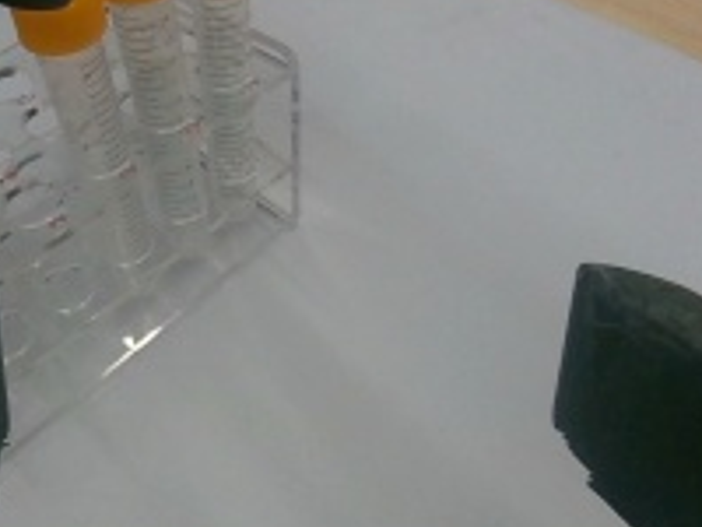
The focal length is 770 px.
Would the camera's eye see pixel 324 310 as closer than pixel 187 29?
No

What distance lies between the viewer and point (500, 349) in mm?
256

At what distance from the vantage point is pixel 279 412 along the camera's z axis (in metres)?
0.24

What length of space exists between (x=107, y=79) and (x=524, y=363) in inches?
6.06

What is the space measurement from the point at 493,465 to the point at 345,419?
0.147 ft

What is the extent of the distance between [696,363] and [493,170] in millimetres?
236

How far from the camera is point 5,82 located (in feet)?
0.76

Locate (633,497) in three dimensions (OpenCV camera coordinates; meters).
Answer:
(0.030, 0.025, 0.086)

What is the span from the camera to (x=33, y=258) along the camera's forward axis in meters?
0.19

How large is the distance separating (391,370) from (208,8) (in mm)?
122

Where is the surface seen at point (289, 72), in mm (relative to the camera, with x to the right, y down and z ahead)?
(-19, -57, 232)

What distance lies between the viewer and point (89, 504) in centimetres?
21.2

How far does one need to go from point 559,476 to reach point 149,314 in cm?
13.7

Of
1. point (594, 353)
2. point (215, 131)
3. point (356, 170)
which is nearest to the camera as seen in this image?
point (594, 353)

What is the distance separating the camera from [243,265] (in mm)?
273

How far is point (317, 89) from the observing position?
0.34m

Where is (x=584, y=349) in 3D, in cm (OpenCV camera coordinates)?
(2.5, 1.0, 8.8)

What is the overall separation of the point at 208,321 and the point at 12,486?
0.273ft

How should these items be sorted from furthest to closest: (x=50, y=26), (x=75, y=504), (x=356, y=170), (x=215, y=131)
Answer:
(x=356, y=170), (x=215, y=131), (x=75, y=504), (x=50, y=26)

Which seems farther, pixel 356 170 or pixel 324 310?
pixel 356 170

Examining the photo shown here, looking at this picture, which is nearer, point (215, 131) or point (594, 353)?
point (594, 353)

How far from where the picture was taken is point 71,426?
0.23 m

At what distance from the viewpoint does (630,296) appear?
0.275 feet
